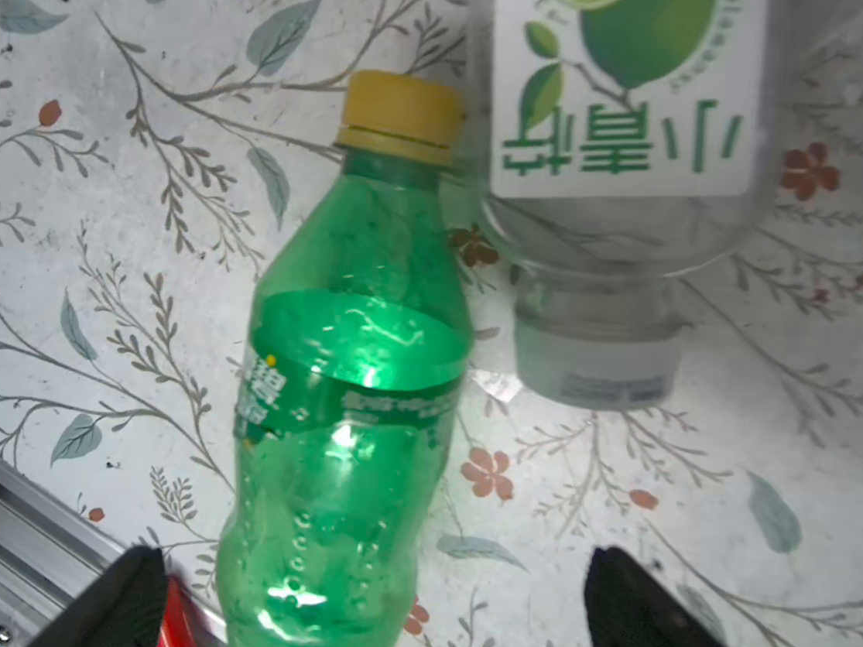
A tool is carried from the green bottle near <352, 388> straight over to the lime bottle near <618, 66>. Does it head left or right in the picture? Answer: Right.
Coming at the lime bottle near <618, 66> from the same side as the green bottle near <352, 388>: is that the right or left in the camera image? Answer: Left.
